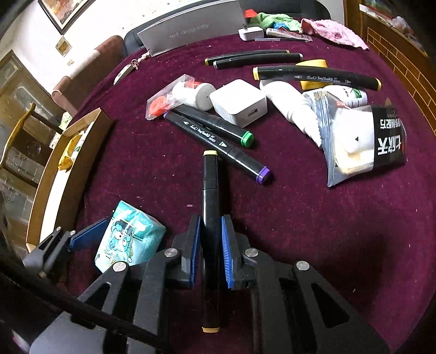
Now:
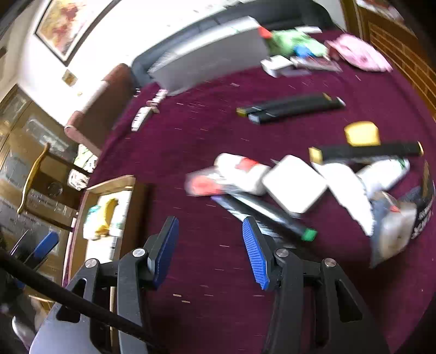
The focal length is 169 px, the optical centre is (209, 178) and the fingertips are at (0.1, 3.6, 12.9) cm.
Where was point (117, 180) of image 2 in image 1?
[88, 115]
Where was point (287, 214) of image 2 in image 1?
[228, 123]
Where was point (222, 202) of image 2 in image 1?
[170, 116]
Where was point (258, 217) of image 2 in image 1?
[199, 124]
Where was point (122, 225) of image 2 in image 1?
[79, 147]
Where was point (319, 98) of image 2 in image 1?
[279, 52]
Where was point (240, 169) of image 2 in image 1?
[188, 86]
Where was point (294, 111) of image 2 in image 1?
[253, 59]
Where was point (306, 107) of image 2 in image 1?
[265, 55]
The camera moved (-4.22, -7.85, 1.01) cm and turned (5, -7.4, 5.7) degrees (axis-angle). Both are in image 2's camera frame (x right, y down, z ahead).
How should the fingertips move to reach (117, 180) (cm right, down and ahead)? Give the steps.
Match in image 1: (88, 115)
Lens distortion: too large to triangulate
Estimated depth ≈ 27.7 cm
Right of the camera ≈ -16.9 cm
Down from the camera ≈ 0.3 cm
Offset = (right, down, depth) − fingertips = (-16.9, 0.3, 27.7) − (0.1, 3.6, 12.9) = (-17.0, -3.3, 14.8) cm
If I closed now, would that point be between the fingertips? no
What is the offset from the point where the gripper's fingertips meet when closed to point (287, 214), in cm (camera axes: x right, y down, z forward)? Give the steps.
Match in image 1: (228, 123)
Lens distortion: too large to triangulate
Estimated depth ≈ 14.6 cm
Right of the camera ≈ 7.4 cm
Down from the camera ≈ 3.5 cm
Offset = (right, down, depth) − fingertips = (7.4, 3.5, 14.6) − (0.1, 3.6, 12.9) = (7.3, -0.1, 1.7) cm
If I closed now, would that point be between the fingertips? no
